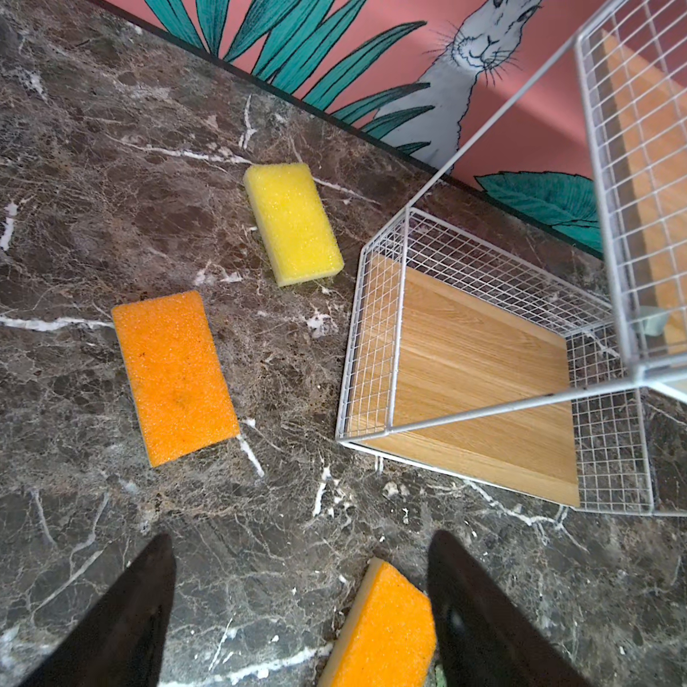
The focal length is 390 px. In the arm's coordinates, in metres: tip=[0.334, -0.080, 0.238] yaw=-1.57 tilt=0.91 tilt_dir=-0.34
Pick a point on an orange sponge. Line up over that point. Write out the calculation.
Orange sponge: at (166, 342)
Where the gripper would land: (183, 513)
Offset right in the image ≈ -0.027 m
Offset up in the image ≈ 0.116 m
Image right, in the arm's axes = (cos(yaw), sin(yaw)) = (cos(-1.57), sin(-1.57)) = (0.001, -1.000)
Image up, in the arm's axes = (-sin(yaw), cos(yaw)) = (1.000, 0.001)
Move = offset right × image right + offset up × image up = -0.027 × (0.001, -1.000) + 0.116 × (1.000, 0.001) = (0.116, 0.027) m
Goal = tip + move = (0.334, -0.080) + (0.116, 0.027) = (0.450, -0.053) m
Length of the move = √(0.116² + 0.027²) = 0.119 m
Lined up before moving (within 0.02 m)? 0.119 ≥ 0.02, so no
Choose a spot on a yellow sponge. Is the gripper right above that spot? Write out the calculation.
Yellow sponge: at (300, 241)
Where the gripper would land: (183, 513)
Offset right in the image ≈ 0.084 m
Offset up in the image ≈ 0.226 m
Image right, in the arm's axes = (cos(yaw), sin(yaw)) = (cos(-1.57), sin(-1.57)) = (0.001, -1.000)
Image up, in the arm's axes = (-sin(yaw), cos(yaw)) = (1.000, 0.001)
Move = offset right × image right + offset up × image up = 0.084 × (0.001, -1.000) + 0.226 × (1.000, 0.001) = (0.226, -0.084) m
Goal = tip + move = (0.334, -0.080) + (0.226, -0.084) = (0.560, -0.164) m
Length of the move = √(0.226² + (-0.084)²) = 0.241 m
Lined up (within 0.02 m)? 0.241 ≥ 0.02, so no
